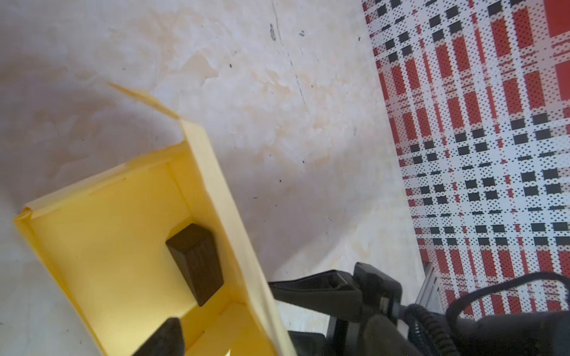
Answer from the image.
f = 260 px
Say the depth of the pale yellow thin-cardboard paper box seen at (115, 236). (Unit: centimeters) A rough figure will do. 19 centimeters.
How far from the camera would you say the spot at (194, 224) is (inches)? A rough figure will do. About 9 inches.
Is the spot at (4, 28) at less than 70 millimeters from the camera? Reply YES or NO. NO
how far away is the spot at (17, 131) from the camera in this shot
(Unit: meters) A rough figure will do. Close to 0.16 meters.
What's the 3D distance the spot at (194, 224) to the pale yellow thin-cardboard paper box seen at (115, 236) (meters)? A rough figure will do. Looks like 0.06 meters.
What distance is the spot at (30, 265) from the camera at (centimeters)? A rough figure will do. Close to 16 centimeters.
